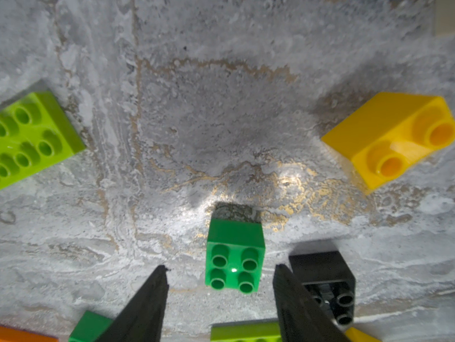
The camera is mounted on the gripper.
Prompt: Report the yellow brick at pixel (392, 139)'s offset above or below the gripper's aim line in the gripper's frame. Reply in plain English.
Response: That's 6.6cm up, gripper frame.

Prompt: What's the planar correction from the current tool axis to the black brick at pixel (323, 278)? Reply in plain English.
Response: Correction is 5.6cm right and 1.3cm down.

Prompt: Identify whether the yellow brick at pixel (392, 139) is left or right of the gripper in the image. Reply in plain English.
Response: The answer is right.

Prompt: Measured only along the gripper's pointing direction, how far away from the fingertips is the black brick at pixel (323, 278)? Reply in plain English.
Response: Approx. 0.9cm.

